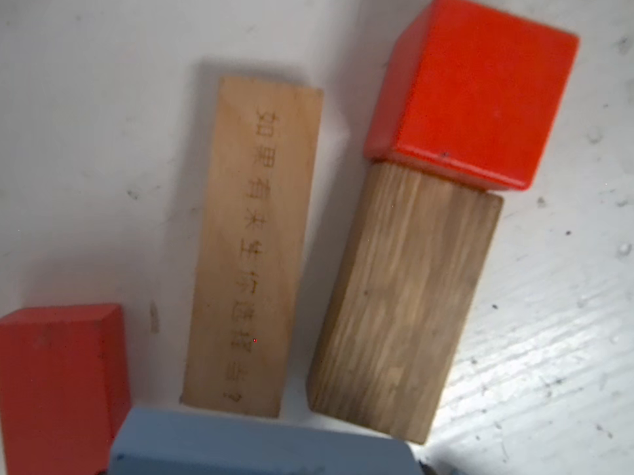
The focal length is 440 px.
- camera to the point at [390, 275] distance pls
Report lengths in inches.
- 4.2 in
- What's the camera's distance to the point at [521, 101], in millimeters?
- 92 mm
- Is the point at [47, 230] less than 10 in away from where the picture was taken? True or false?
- true
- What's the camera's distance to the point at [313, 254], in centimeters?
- 11.9 cm
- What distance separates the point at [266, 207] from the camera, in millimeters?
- 102 mm
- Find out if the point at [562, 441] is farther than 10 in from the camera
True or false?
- false
